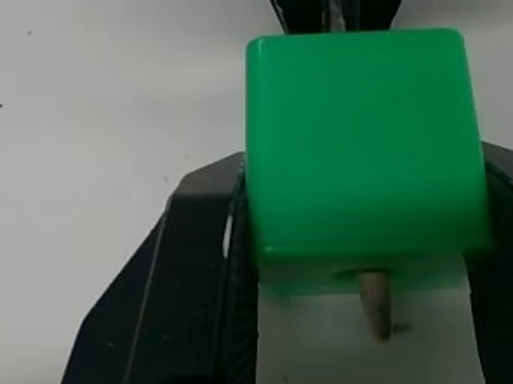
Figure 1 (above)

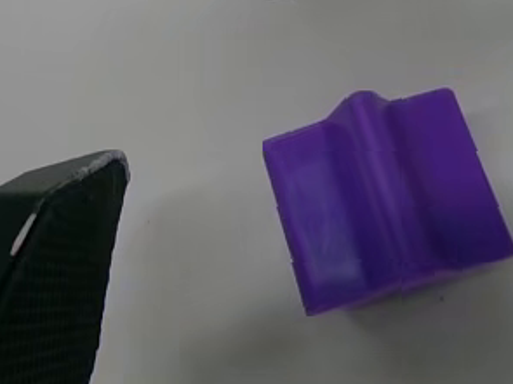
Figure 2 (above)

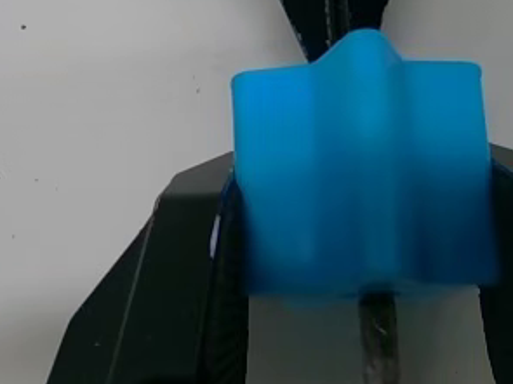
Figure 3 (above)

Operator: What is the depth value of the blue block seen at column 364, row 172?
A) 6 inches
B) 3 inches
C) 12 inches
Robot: B
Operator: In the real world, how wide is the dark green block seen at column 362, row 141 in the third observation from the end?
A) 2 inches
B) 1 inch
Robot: B
